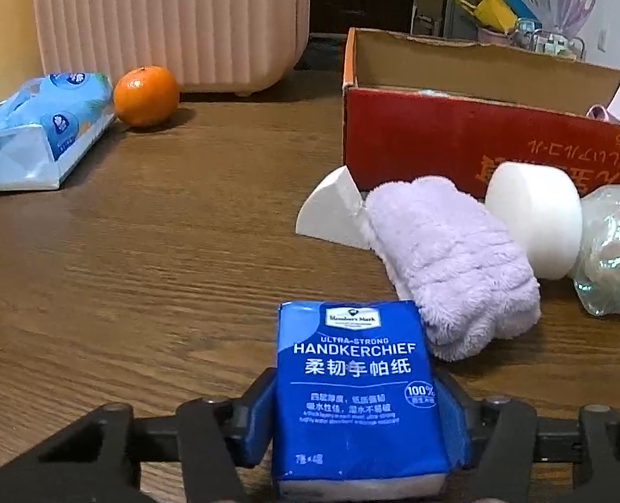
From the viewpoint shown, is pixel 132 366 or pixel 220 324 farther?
pixel 220 324

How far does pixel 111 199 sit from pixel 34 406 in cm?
16.9

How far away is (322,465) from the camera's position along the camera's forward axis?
11.7 centimetres

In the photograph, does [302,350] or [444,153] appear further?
[444,153]

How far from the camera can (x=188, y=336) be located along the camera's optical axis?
0.200 m

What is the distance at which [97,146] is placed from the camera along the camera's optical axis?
375 mm

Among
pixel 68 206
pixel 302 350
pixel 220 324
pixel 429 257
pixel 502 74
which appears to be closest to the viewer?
pixel 302 350

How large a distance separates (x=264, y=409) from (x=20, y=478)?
72mm

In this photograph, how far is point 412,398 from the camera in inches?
5.23

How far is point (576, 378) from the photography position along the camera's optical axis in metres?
0.173

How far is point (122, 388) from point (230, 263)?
0.298 feet

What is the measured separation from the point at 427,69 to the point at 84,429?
0.468 metres

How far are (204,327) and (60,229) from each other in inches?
5.67

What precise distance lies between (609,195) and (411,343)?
0.133 metres

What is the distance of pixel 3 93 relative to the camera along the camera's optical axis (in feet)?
1.595

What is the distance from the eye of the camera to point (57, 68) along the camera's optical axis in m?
0.441

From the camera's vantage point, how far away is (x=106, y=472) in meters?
0.070

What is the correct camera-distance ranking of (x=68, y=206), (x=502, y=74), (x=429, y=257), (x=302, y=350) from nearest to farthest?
1. (x=302, y=350)
2. (x=429, y=257)
3. (x=68, y=206)
4. (x=502, y=74)

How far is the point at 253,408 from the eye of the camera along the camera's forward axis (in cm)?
11.3

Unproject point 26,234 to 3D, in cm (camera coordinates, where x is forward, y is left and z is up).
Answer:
(26.9, 19.4, 1.3)

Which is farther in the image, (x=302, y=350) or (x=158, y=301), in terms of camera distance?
(x=158, y=301)

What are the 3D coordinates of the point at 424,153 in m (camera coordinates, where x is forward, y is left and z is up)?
(0.275, -0.071, 0.062)

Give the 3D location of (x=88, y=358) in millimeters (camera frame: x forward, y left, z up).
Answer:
(189, 102, -47)
